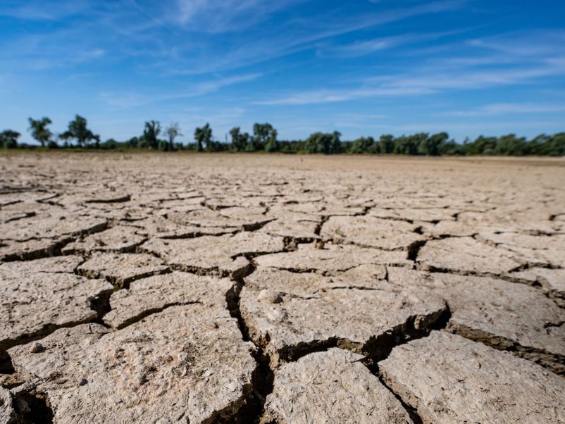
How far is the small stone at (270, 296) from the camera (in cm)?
113.9
